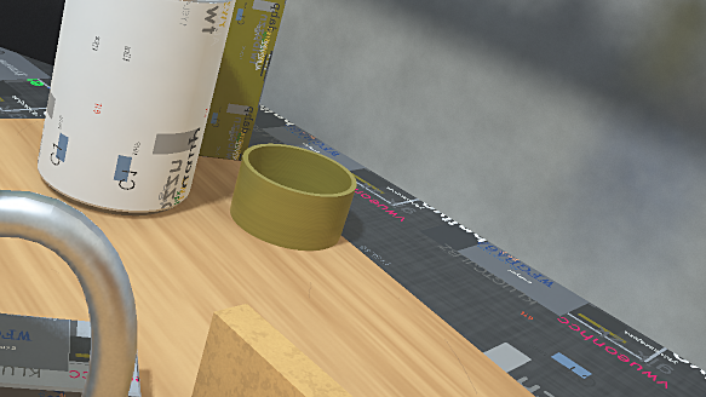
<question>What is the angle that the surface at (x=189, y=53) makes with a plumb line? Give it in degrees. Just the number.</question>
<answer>0</answer>
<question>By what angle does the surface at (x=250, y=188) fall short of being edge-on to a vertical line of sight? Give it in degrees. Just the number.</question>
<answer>0</answer>
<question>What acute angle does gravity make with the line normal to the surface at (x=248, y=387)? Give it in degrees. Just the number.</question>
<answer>90</answer>
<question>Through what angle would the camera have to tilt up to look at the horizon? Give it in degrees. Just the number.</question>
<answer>23</answer>
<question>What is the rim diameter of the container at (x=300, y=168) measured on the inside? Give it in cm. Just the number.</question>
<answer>5.3</answer>
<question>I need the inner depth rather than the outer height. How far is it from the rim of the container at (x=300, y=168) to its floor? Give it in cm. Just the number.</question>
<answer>2.5</answer>
